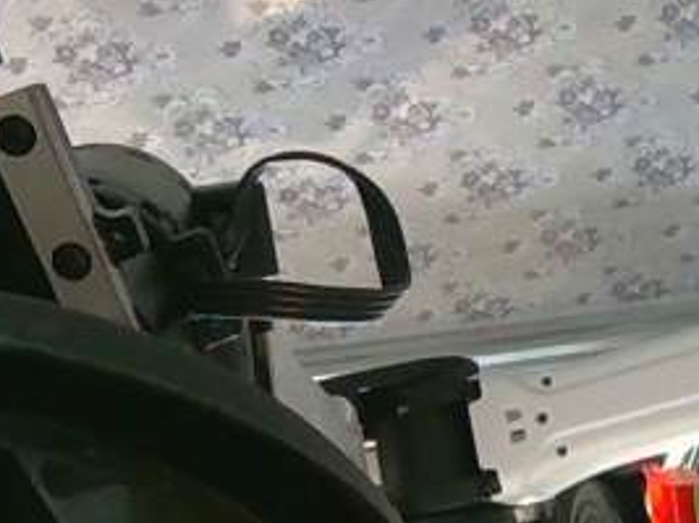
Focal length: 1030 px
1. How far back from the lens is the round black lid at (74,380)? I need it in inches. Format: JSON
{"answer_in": 2.7}
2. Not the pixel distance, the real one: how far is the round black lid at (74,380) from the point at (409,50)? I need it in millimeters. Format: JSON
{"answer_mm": 617}
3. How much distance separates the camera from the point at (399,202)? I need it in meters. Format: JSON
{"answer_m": 0.732}
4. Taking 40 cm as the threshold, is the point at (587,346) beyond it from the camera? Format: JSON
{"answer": true}
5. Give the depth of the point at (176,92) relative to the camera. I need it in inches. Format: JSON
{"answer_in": 25.9}
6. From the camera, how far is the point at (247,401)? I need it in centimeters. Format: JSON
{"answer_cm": 7.5}
